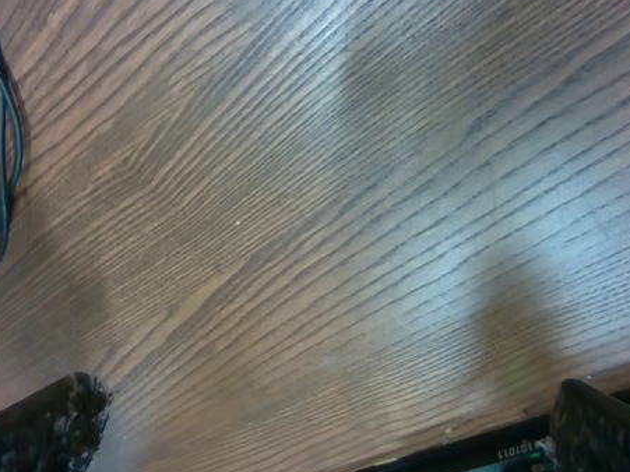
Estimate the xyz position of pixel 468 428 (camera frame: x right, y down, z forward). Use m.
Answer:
(0.104, 0.130, 0.301)

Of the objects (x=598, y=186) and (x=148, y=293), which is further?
(x=148, y=293)

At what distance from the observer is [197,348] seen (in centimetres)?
33.9

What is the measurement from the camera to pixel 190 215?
0.279m

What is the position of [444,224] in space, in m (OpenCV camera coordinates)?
(0.071, -0.006, 0.245)

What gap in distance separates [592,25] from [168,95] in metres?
0.204

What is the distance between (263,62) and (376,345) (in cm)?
18.8

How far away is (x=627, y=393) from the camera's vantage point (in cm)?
26.3

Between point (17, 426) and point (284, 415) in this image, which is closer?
point (17, 426)

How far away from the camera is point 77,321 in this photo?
13.89 inches

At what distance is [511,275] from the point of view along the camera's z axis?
9.92 inches

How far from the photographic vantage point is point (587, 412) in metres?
0.083

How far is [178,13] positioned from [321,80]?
0.250ft

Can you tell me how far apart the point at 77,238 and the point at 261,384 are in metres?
0.166

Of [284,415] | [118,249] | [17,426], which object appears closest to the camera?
[17,426]

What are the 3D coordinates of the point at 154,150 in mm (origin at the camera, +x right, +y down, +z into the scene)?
(-91, -49, 261)

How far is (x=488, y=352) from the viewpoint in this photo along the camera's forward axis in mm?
283

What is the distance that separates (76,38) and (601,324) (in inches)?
12.95

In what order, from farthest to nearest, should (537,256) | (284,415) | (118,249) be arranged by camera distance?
(284,415)
(118,249)
(537,256)

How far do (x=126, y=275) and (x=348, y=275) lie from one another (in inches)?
6.11

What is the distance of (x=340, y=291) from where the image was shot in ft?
0.930

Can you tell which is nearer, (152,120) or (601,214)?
(601,214)

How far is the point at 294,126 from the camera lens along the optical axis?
0.236 m
